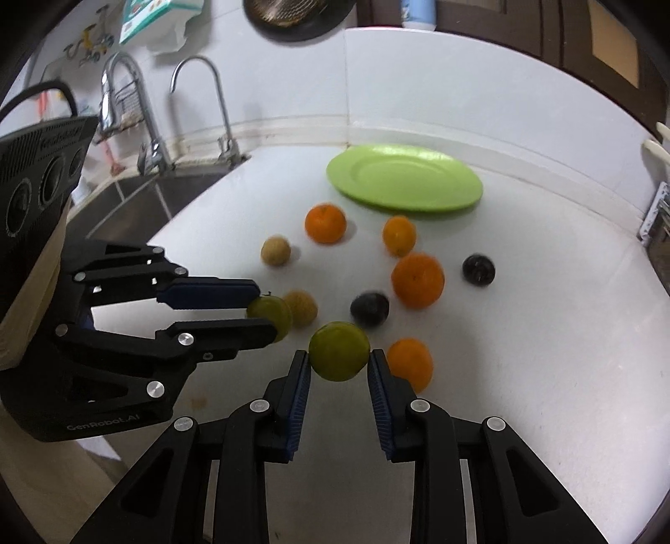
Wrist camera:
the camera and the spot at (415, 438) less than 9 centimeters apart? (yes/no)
yes
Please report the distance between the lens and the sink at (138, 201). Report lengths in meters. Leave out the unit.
0.493
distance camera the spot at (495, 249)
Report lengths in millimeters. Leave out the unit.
237
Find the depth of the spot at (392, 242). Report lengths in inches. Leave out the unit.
8.7
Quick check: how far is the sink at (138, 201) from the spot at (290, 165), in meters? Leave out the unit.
0.448
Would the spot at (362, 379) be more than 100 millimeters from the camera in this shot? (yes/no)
yes
